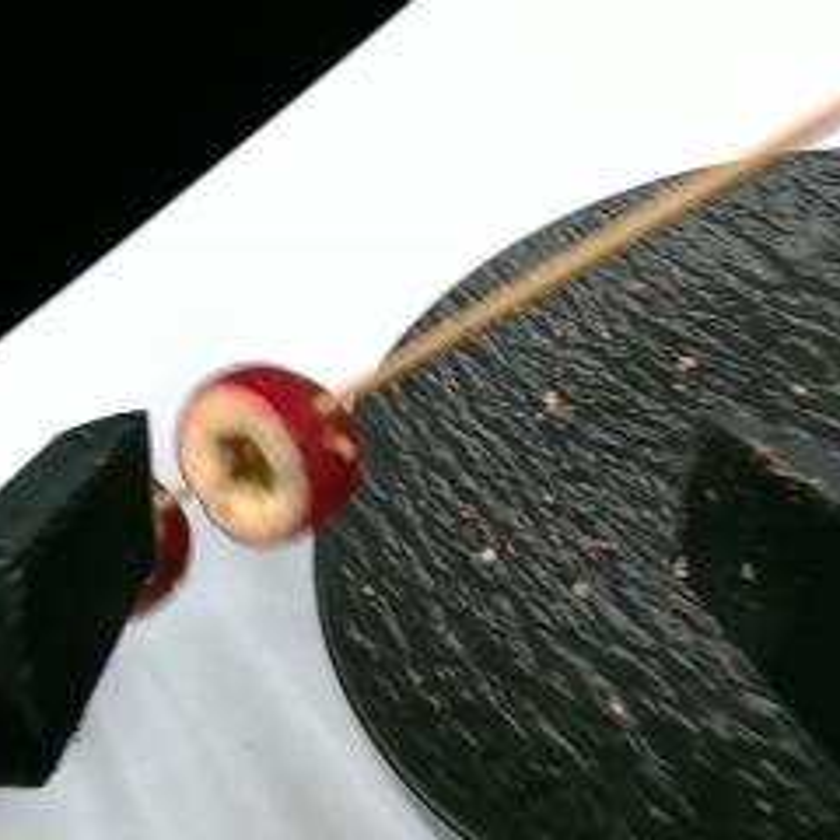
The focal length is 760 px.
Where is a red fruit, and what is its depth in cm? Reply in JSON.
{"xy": [271, 449], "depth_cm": 11.7}
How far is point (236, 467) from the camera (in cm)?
12.2
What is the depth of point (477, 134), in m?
0.373
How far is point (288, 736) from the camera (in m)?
0.203
